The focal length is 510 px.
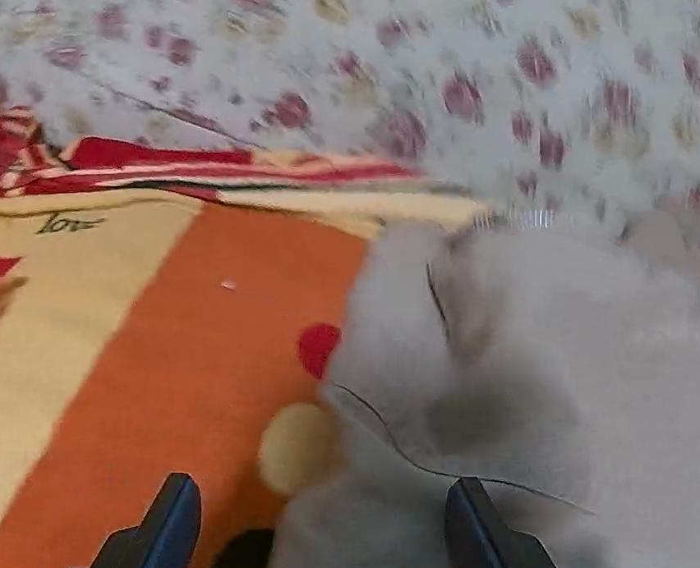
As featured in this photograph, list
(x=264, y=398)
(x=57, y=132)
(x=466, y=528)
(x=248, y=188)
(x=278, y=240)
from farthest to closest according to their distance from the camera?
(x=57, y=132) → (x=248, y=188) → (x=278, y=240) → (x=264, y=398) → (x=466, y=528)

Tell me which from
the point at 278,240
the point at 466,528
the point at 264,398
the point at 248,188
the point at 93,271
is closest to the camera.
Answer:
the point at 466,528

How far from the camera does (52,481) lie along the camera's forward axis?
5.67 inches

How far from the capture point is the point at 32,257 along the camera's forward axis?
24.9cm

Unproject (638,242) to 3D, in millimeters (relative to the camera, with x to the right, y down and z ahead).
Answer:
(187, -34, 292)

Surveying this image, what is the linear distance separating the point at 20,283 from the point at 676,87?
43.9 cm

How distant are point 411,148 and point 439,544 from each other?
0.27 meters

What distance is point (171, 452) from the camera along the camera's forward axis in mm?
163

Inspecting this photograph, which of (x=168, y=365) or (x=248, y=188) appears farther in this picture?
(x=248, y=188)

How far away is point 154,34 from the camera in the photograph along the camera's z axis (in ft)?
1.06

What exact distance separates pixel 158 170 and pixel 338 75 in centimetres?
13.4

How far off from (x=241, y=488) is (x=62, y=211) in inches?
9.50

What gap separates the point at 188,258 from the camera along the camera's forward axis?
0.26 m

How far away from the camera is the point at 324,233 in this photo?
29.7 centimetres

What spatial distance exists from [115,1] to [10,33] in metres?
0.11

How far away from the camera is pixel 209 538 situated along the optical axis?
140mm

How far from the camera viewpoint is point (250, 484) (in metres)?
0.16

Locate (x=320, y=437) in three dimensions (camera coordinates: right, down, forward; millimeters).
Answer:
(-11, 56, 180)

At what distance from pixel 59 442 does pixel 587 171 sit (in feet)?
1.12

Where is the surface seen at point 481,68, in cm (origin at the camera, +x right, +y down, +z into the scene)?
(8.7, -14.6, 31.0)

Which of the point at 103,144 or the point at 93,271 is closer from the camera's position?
the point at 93,271

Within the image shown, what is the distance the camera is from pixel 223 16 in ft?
1.04

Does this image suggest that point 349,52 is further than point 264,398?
Yes
